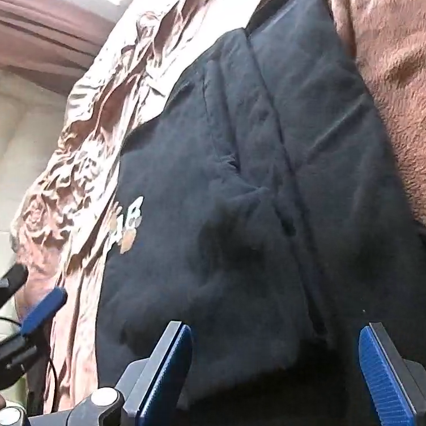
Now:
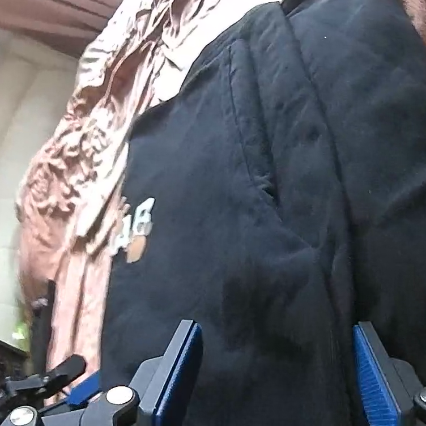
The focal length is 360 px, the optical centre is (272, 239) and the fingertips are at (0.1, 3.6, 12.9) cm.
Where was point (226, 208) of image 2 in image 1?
[200, 182]
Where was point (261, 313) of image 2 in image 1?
[226, 237]
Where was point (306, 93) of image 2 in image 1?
[259, 89]
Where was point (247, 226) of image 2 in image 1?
[216, 186]
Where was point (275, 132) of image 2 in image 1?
[237, 123]
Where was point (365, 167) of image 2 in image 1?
[298, 128]
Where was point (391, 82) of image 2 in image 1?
[316, 68]
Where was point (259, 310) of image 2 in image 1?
[225, 235]
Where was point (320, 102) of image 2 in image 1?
[269, 93]
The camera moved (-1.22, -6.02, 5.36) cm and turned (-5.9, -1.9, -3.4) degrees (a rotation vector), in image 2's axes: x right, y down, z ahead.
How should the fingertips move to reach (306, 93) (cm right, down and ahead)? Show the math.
In image 1: (259, 89)
Lens distortion: too large to triangulate
Depth by eye ≈ 18.4 cm
Right of the camera ≈ 1.8 cm
Down from the camera ≈ -8.0 cm
Offset = (right, down, depth) − fingertips = (1.8, -8.0, 18.4) − (0.1, 3.6, 12.9) = (1.7, -11.6, 5.5) cm
If I closed now, would that point be between the fingertips? no
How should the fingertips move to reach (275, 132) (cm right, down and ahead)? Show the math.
In image 1: (237, 123)
Lens distortion: too large to triangulate
Depth by eye ≈ 19.0 cm
Right of the camera ≈ 0.2 cm
Down from the camera ≈ -5.9 cm
Offset = (right, down, depth) − fingertips = (0.2, -5.9, 19.0) − (0.1, 3.6, 12.9) = (0.1, -9.5, 6.1) cm
If I closed now, would that point be between the fingertips? no
